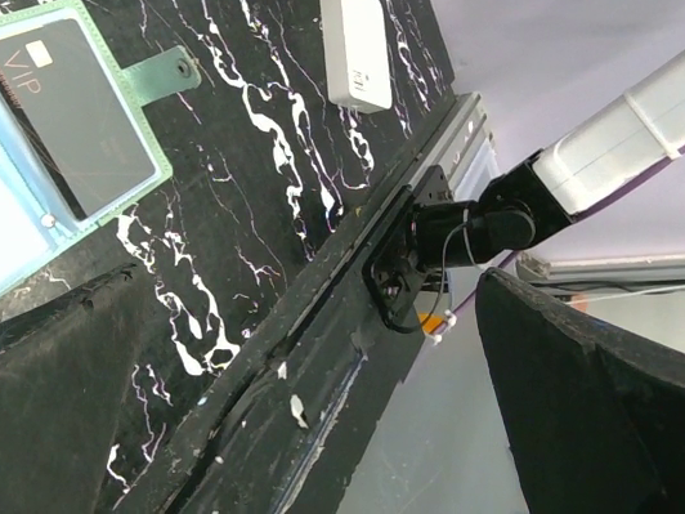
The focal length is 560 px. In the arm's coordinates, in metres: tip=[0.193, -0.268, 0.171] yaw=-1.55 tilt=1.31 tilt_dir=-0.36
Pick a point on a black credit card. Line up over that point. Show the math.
Black credit card: pixel (41, 63)
Going straight down, the gripper lands at: (13, 301)
Error right in the picture ≈ -0.007 m (as if seen from straight overhead; perspective puts the point's pixel right of the landing spot)
Error up in the picture ≈ 0.107 m
Picture right, in the arm's axes = (cos(yaw), sin(yaw)) = (cos(-1.55), sin(-1.55)) = (0.021, -1.000)
Picture up, in the arm's axes = (-sin(yaw), cos(yaw)) = (1.000, 0.021)
Move = error right × picture right + error up × picture up = -0.007 × (0.021, -1.000) + 0.107 × (1.000, 0.021) = (0.107, 0.009) m
Target = tip + move = (0.193, -0.268) + (0.107, 0.009) = (0.300, -0.259) m
Distance to move = √(0.107² + 0.009²) = 0.107 m
Lined up before the move (within 0.02 m)? 0.107 ≥ 0.02, so no
